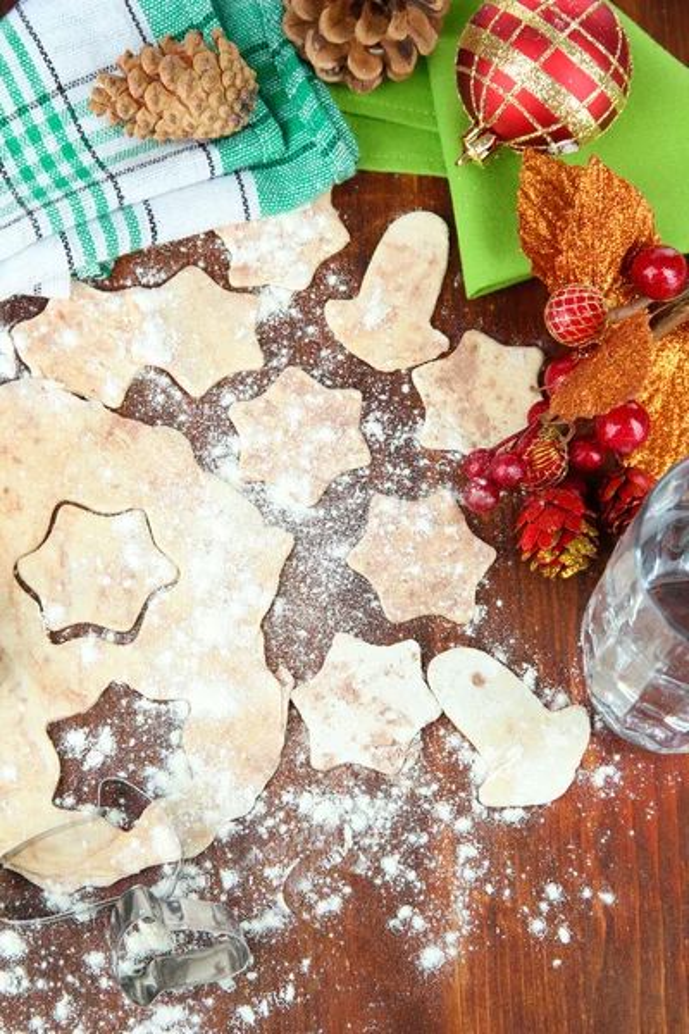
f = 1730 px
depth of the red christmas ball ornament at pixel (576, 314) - 27 in
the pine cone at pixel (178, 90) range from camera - 28 in
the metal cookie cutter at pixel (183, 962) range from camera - 28 in
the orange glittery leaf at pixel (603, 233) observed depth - 28 in
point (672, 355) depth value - 28 in
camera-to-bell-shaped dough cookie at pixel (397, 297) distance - 30 in
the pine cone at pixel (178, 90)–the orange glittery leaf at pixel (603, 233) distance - 7 in
